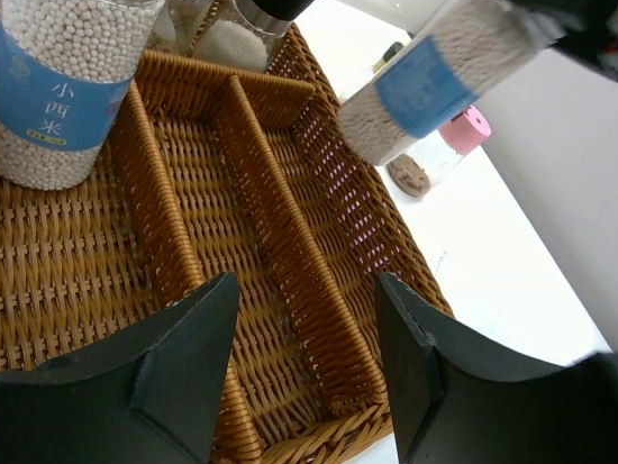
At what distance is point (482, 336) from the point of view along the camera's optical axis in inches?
3.45

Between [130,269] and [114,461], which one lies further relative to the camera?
[130,269]

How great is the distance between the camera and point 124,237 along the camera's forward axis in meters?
0.269

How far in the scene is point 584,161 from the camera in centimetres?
67.8

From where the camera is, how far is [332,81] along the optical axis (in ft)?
1.797

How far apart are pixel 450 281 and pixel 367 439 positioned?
0.894 feet

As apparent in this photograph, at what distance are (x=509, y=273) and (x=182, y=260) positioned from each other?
466 mm

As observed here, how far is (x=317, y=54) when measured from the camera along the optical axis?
56.4 cm

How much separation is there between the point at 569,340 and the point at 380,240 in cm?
37.2

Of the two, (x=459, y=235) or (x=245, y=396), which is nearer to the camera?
(x=245, y=396)

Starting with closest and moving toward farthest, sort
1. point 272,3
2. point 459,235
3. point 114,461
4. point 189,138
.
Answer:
point 114,461 → point 272,3 → point 189,138 → point 459,235

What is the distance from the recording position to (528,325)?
20.38 inches

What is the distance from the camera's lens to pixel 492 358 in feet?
0.239

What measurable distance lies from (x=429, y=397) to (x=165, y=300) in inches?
7.78

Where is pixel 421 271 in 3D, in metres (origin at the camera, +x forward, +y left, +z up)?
(0.336, -0.087, -0.030)

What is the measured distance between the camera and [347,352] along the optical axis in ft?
0.861

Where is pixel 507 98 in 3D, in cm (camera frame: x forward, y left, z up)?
(76.3, -35.1, 23.6)

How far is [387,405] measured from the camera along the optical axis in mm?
247

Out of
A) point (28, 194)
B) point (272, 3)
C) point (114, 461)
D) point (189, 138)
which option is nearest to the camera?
point (114, 461)

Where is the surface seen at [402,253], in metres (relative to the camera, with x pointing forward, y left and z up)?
(0.339, -0.073, -0.017)

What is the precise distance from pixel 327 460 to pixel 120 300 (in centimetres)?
13.9

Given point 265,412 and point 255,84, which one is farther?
point 255,84

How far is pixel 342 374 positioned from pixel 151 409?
0.204 m
